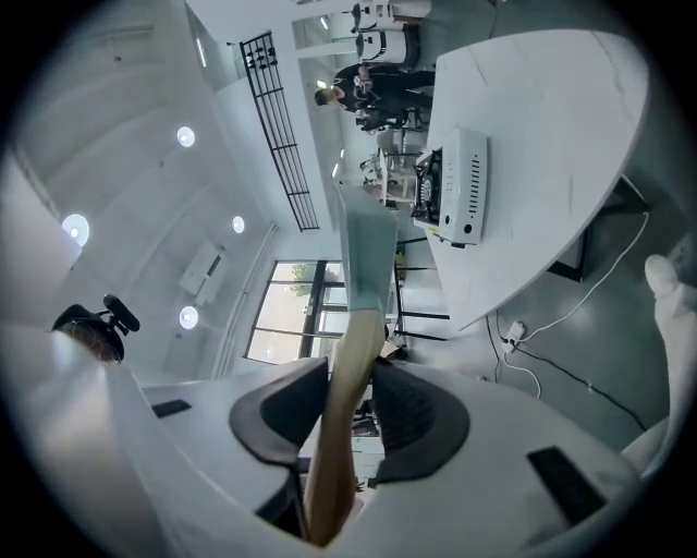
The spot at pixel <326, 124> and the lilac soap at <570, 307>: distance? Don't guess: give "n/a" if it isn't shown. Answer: n/a
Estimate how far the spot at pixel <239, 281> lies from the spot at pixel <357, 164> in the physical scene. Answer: 533cm
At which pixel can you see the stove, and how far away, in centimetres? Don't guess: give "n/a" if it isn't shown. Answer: <457, 185>, 30cm
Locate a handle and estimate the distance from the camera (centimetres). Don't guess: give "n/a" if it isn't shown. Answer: <345, 370>, 9cm
